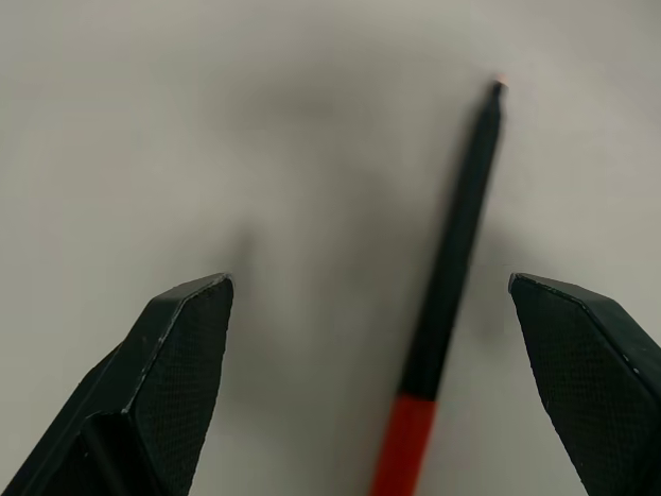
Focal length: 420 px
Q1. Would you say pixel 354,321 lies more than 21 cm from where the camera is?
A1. Nope.

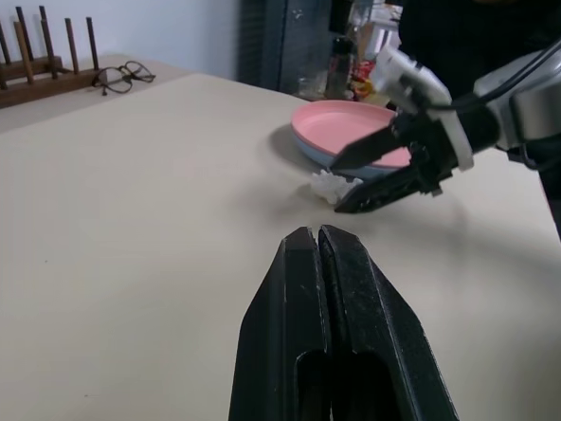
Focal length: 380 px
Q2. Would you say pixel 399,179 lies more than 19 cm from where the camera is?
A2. Yep.

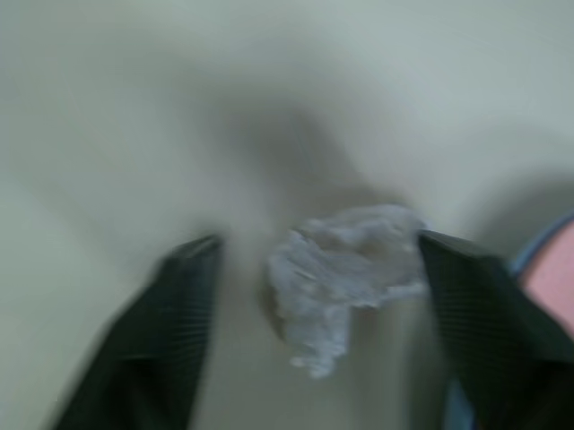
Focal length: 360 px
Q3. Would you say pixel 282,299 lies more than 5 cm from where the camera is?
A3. Yep.

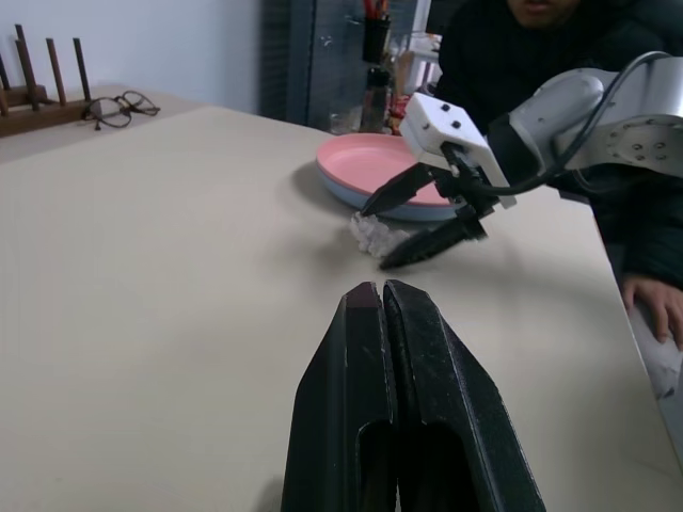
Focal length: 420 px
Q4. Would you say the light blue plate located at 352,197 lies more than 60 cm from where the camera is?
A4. Nope.

